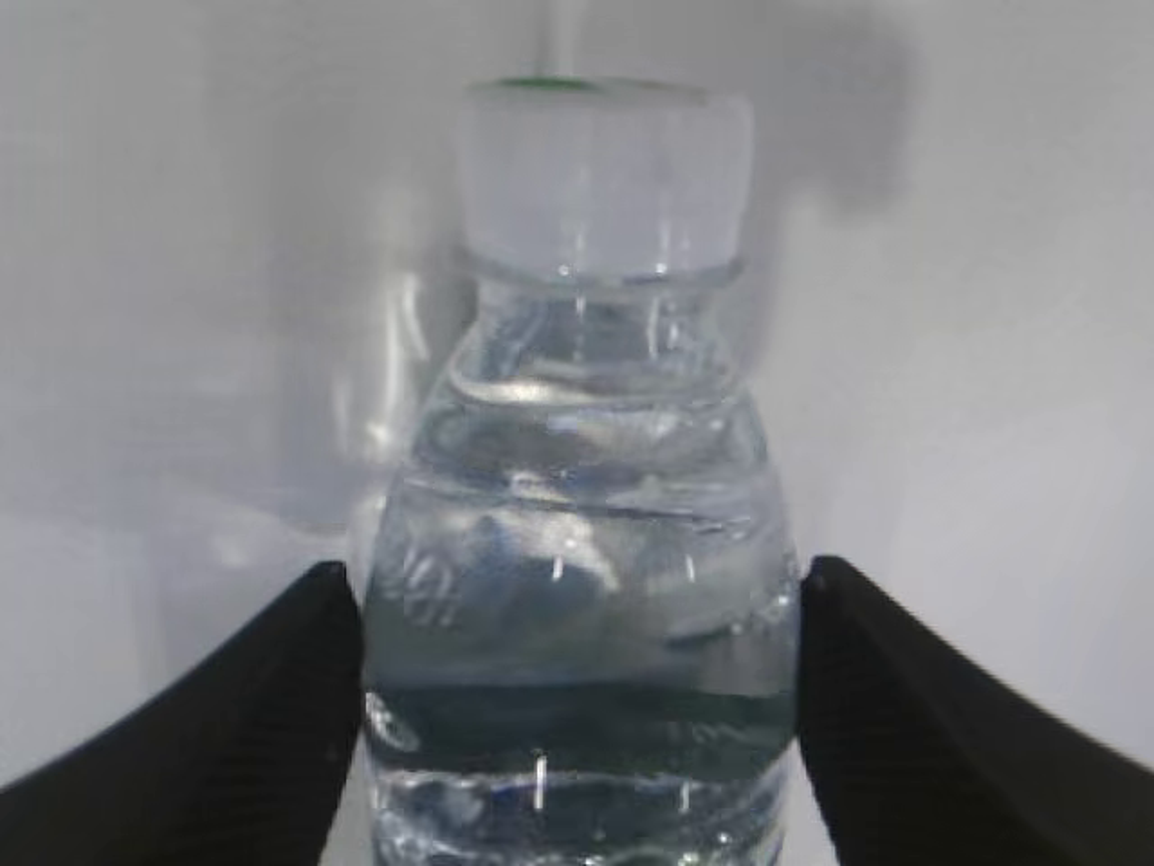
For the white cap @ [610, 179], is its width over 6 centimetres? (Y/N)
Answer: N
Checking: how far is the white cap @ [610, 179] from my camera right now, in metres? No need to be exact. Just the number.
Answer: 0.12
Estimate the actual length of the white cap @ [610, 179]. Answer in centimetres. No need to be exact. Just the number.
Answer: 4
